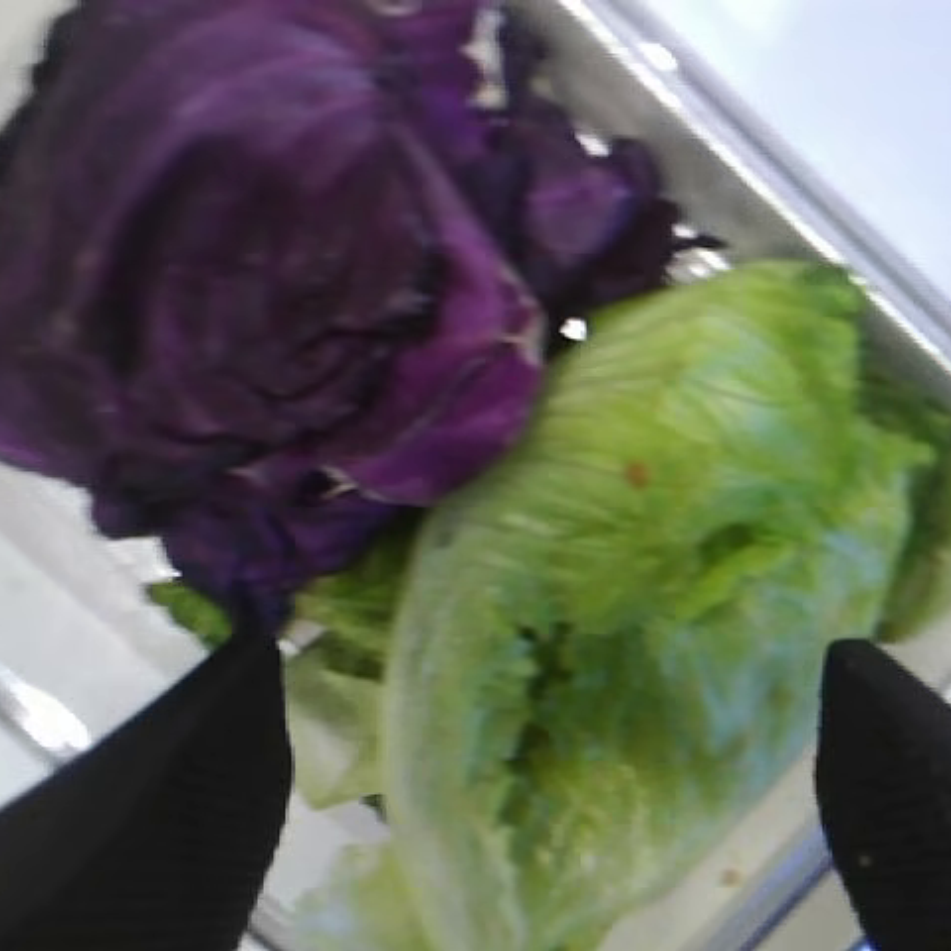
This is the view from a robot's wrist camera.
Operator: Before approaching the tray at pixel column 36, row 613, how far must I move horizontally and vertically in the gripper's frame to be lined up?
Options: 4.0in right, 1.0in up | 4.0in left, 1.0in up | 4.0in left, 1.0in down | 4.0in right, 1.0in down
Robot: 4.0in left, 1.0in down
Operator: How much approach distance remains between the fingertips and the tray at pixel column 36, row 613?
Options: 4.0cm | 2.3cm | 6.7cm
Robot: 6.7cm
